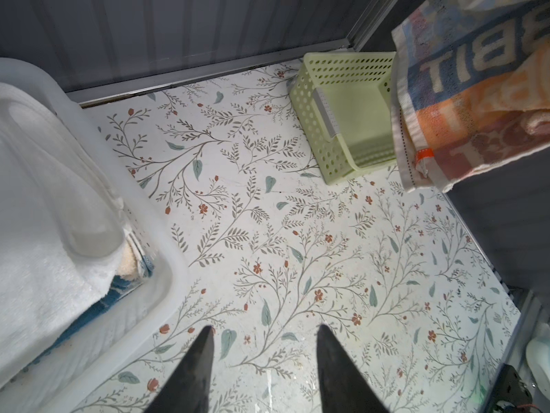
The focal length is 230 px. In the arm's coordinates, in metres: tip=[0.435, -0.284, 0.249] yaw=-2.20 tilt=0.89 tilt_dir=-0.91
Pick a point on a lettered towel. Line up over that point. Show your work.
Lettered towel: at (491, 89)
Where the gripper would land: (203, 318)
Error right in the image: about 0.255 m
Error up in the image: about 0.209 m
Image right, in the arm's axes = (cos(yaw), sin(yaw)) = (cos(-2.20), sin(-2.20)) = (-0.589, -0.808)
Image up, in the arm's axes = (-sin(yaw), cos(yaw)) = (0.808, -0.589)
Move = error right * image right + error up * image up = 0.255 * (-0.589, -0.808) + 0.209 * (0.808, -0.589) = (0.019, -0.329) m
New position = tip + move = (0.435, -0.284) + (0.019, -0.329) = (0.454, -0.613) m
Distance to move = sqrt(0.019^2 + (-0.329)^2) = 0.330 m
Lined up before the move (within 0.02 m)? 0.330 >= 0.02, so no
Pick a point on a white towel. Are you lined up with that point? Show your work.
White towel: at (5, 214)
Where the gripper would land: (203, 318)
Error right in the image: about -0.184 m
Error up in the image: about 0.084 m
Image right, in the arm's axes = (cos(yaw), sin(yaw)) = (cos(-2.20), sin(-2.20)) = (-0.589, -0.808)
Image up, in the arm's axes = (-sin(yaw), cos(yaw)) = (0.808, -0.589)
Move = error right * image right + error up * image up = -0.184 * (-0.589, -0.808) + 0.084 * (0.808, -0.589) = (0.176, 0.099) m
New position = tip + move = (0.435, -0.284) + (0.176, 0.099) = (0.611, -0.185) m
Distance to move = sqrt(0.176^2 + 0.099^2) = 0.202 m
Lined up (within 0.02 m)? 0.202 >= 0.02, so no
